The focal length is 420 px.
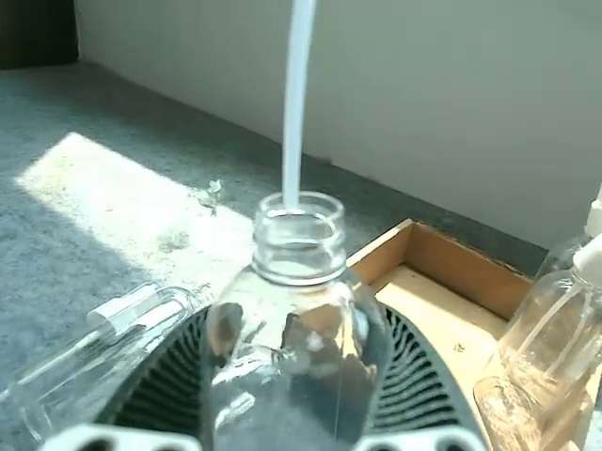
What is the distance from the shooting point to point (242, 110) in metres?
0.552

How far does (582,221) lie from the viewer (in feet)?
1.317

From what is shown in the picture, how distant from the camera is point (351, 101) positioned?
18.54 inches

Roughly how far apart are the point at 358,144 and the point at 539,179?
0.619 feet

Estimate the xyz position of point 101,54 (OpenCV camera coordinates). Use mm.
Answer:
(-319, -260, 645)

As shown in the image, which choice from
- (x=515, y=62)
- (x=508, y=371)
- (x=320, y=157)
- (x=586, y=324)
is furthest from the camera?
(x=320, y=157)

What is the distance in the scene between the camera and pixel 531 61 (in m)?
0.371

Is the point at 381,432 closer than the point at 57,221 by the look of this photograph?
Yes

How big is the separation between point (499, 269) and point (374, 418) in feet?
0.846

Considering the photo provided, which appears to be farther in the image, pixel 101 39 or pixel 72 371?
pixel 101 39

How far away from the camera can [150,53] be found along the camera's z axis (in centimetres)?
59.3

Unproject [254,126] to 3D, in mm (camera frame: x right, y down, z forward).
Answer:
(-74, -130, 553)

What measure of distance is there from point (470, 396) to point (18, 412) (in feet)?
0.804

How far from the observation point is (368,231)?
0.397 metres

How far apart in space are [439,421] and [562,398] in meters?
0.216

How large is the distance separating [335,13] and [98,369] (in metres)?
0.392

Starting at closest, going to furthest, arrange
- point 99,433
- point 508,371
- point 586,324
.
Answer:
point 99,433 → point 586,324 → point 508,371

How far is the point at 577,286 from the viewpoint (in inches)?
7.92

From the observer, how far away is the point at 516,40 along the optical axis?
1.216 feet

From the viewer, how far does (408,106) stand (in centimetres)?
44.2

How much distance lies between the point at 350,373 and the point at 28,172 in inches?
15.79

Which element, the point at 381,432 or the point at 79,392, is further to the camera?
the point at 79,392

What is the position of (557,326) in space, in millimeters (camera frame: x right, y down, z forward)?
(129, 53, 222)
